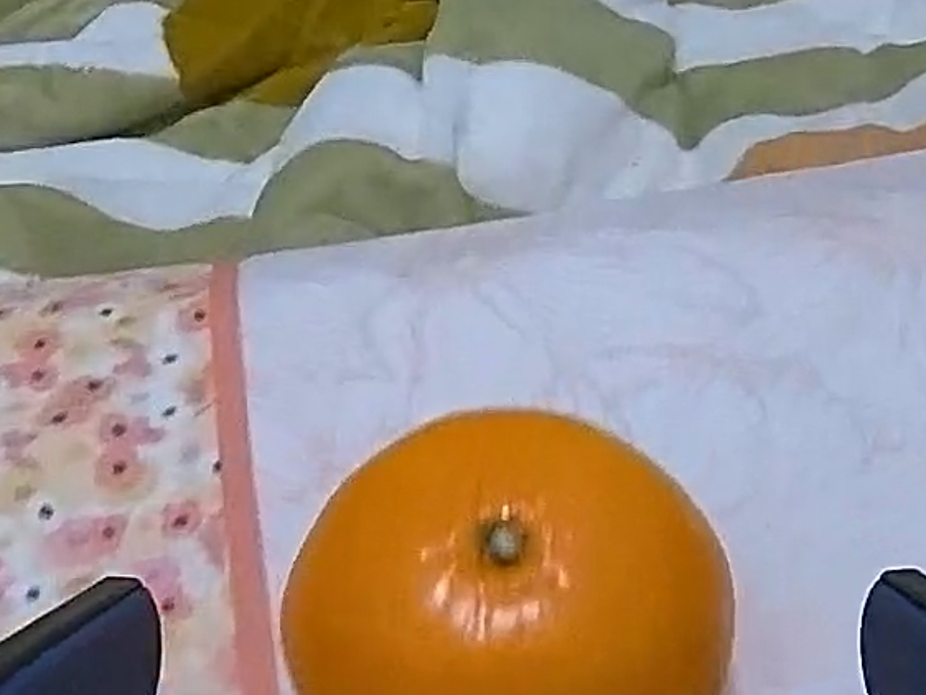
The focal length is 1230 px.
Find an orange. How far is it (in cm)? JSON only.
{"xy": [508, 625], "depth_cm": 13.9}
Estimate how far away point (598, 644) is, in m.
0.140
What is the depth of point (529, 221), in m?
0.267
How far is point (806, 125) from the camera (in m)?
0.596
